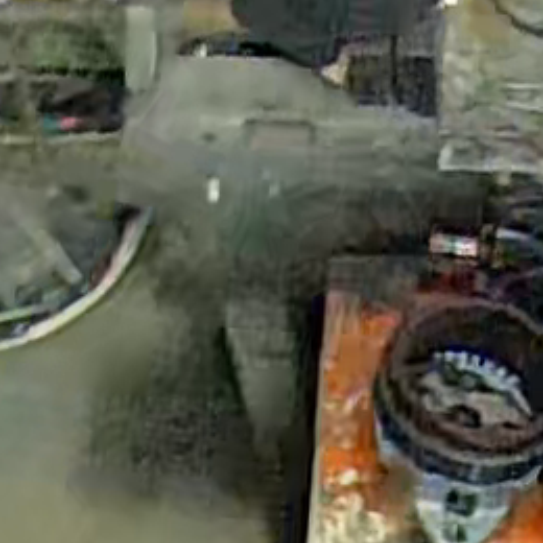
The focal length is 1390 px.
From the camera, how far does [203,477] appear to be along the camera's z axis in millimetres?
1498

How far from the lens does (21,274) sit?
6.040 feet

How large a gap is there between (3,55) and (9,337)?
387 mm

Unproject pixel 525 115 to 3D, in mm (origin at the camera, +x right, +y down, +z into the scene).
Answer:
(217, -133, 1176)

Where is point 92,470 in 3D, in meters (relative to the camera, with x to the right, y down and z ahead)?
(-0.189, 0.212, 1.513)

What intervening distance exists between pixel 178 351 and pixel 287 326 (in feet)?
1.650

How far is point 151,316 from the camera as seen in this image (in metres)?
1.832

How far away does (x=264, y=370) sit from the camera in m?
1.451

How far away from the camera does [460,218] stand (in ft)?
3.836

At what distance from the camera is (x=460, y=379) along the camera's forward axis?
3.449ft

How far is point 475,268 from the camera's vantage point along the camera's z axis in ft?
3.592

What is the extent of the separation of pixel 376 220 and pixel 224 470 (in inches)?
17.00

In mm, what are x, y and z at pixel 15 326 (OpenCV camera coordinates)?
(-327, 71, 1828)

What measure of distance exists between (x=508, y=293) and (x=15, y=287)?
932 millimetres

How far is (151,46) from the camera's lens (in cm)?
118.0

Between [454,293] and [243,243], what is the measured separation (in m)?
0.208

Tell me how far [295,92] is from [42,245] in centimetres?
71.5

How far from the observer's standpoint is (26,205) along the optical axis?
5.744 feet
